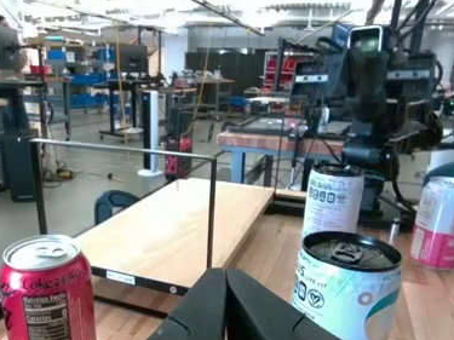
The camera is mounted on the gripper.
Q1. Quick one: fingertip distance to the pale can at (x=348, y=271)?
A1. Approx. 4.7 in

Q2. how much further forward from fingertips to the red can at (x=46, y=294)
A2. Approx. 5.3 in

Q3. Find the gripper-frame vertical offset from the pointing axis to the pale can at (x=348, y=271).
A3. 1.6 in down

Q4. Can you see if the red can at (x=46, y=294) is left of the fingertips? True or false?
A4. True

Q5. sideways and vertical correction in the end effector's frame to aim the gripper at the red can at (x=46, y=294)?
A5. 4.2 in left, 3.3 in down

